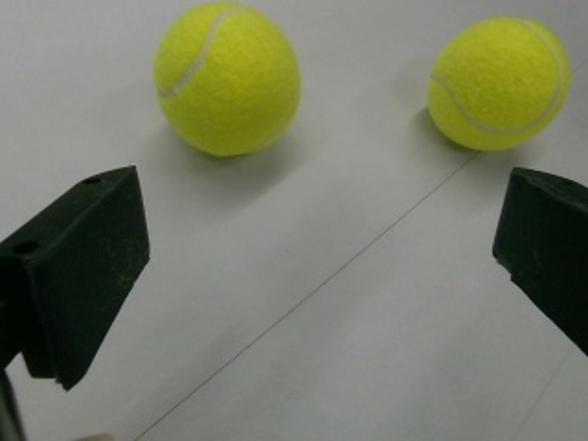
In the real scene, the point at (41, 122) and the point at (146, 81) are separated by 57 mm, point to point.
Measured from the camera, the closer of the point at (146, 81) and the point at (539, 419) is the point at (539, 419).
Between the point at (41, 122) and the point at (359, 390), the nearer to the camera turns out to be the point at (359, 390).
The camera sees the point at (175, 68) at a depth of 156 mm.
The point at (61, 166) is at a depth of 187 mm.
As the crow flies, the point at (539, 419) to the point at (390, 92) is 185 mm.
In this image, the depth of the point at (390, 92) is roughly 245 mm.
